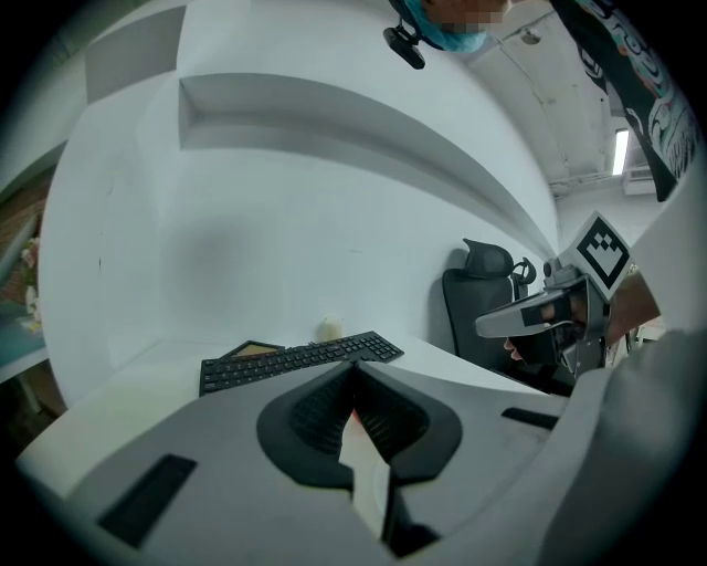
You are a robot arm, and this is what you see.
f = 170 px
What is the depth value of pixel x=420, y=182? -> 61.7cm
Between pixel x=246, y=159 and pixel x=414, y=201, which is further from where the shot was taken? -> Pixel x=414, y=201
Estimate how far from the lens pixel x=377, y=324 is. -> 56.5cm
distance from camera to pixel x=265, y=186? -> 40.9cm
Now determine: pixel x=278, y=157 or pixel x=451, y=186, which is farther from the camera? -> Pixel x=451, y=186
